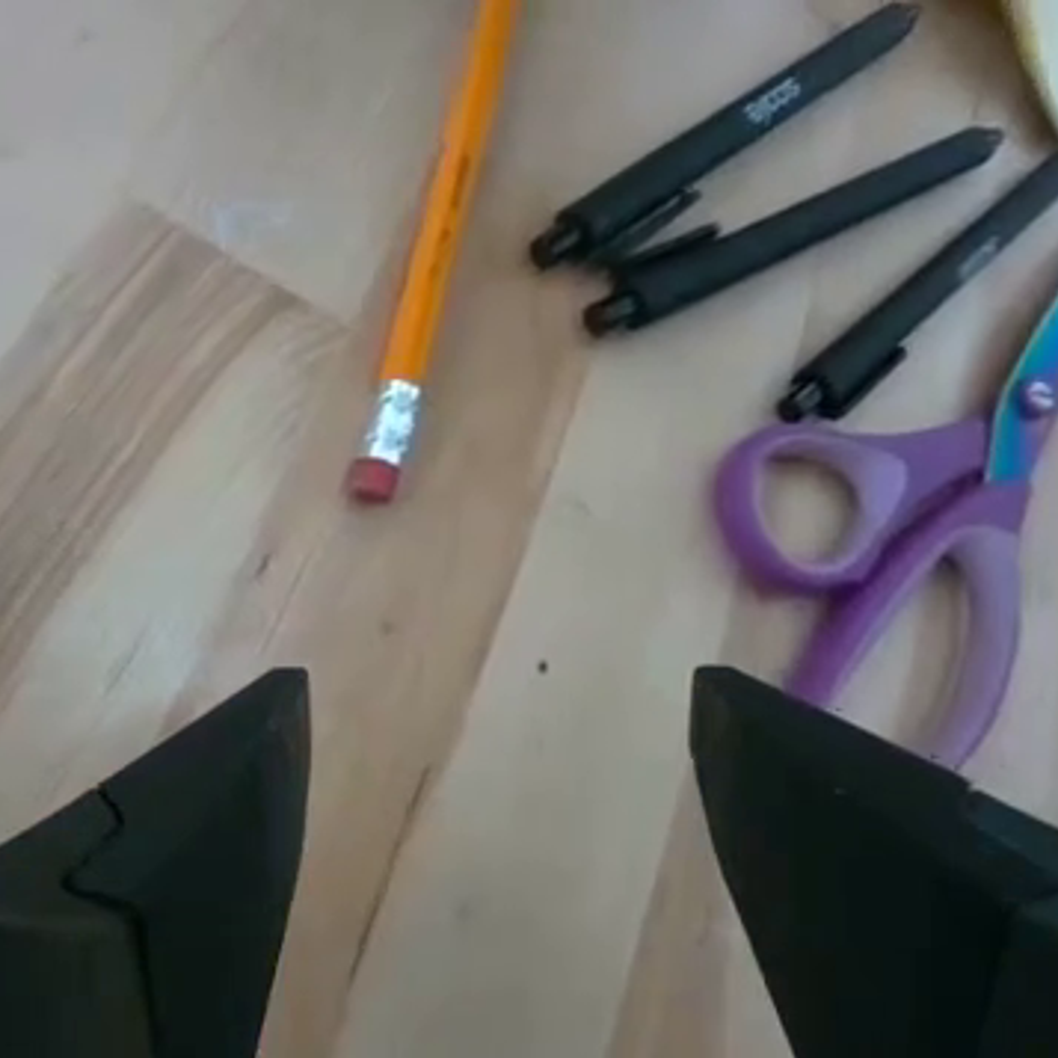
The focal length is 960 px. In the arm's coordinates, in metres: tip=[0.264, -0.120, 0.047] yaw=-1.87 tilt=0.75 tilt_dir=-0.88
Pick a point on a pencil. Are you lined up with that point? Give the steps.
Pencil: pixel (478, 93)
Going straight down, the gripper lands at: (347, 735)
Offset right in the picture ≈ 0.020 m
Offset up in the picture ≈ 0.119 m
Picture right, in the arm's axes = (cos(yaw), sin(yaw)) = (cos(-1.87), sin(-1.87)) = (-0.295, -0.956)
Picture up, in the arm's axes = (-sin(yaw), cos(yaw)) = (0.956, -0.295)
Move = offset right · picture right + offset up · picture up = 0.020 · (-0.295, -0.956) + 0.119 · (0.956, -0.295) = (0.108, -0.054) m
Target = tip + move = (0.264, -0.120) + (0.108, -0.054) = (0.372, -0.174) m
Distance to move = √(0.108² + (-0.054)²) = 0.121 m
Lined up (within 0.02 m)? 0.121 ≥ 0.02, so no
